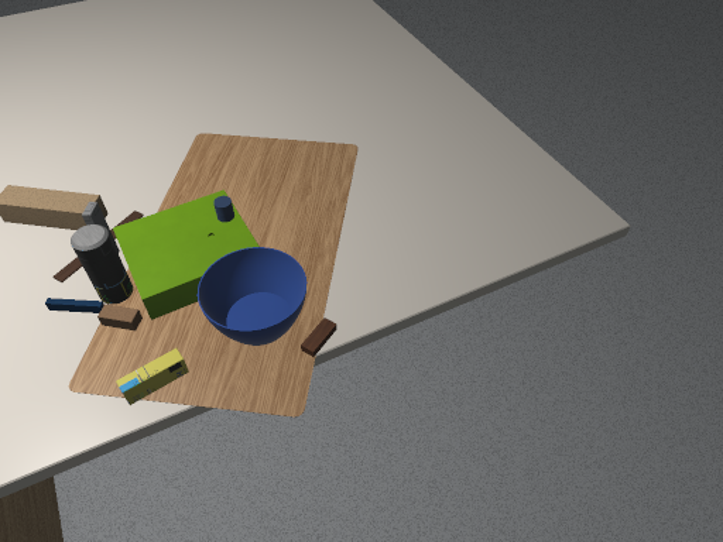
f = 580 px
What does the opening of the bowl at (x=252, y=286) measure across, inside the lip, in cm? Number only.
15.4
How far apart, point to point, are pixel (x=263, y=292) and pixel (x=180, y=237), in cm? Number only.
16.8
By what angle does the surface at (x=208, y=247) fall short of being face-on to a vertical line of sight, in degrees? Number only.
0
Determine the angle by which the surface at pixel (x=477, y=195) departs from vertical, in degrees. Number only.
90
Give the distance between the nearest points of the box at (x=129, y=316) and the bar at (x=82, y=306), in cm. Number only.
0.9
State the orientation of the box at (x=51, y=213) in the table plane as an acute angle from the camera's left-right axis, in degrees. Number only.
9
